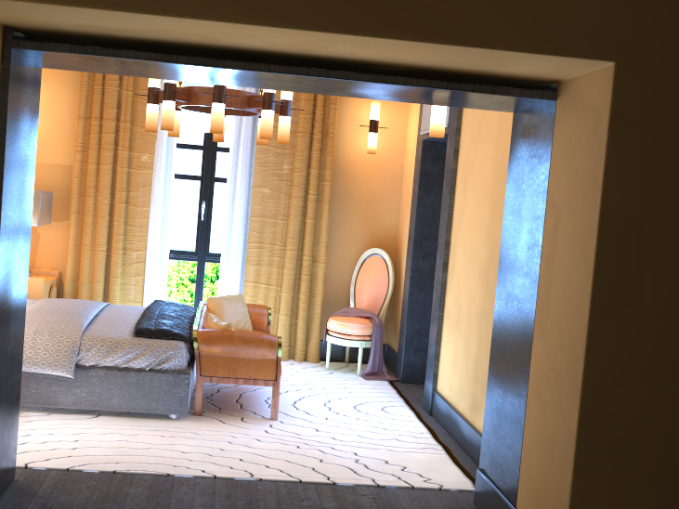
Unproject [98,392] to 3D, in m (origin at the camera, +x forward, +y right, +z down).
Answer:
(5.40, -1.59, 0.91)

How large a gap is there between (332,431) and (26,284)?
2386mm

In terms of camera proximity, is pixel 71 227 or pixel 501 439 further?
pixel 71 227

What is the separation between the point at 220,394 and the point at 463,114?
2805 millimetres

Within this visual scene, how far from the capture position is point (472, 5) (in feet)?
10.4

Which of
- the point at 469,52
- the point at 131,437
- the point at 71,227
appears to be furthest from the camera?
the point at 71,227

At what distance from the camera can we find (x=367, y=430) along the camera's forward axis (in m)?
5.71

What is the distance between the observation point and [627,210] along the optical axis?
3.32 meters

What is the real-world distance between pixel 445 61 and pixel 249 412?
10.6 feet

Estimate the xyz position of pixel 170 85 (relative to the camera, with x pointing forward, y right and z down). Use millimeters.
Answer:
(5498, -1142, -1139)

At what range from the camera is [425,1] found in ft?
10.3

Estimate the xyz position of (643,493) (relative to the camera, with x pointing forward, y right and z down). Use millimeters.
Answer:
(3420, 1230, 970)

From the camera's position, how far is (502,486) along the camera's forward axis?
4136 millimetres

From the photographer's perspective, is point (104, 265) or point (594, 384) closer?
point (594, 384)

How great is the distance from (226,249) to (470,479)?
12.2 feet

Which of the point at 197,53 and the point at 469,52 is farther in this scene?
the point at 197,53

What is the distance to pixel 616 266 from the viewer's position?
333cm

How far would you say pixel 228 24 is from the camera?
122 inches

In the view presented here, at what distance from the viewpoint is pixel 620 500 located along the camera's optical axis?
3410 mm

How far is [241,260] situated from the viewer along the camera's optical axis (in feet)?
25.5

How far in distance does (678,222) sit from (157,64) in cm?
230

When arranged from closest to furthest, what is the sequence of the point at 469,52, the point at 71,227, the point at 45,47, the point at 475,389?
1. the point at 469,52
2. the point at 45,47
3. the point at 475,389
4. the point at 71,227

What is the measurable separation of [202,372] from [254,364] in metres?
0.36
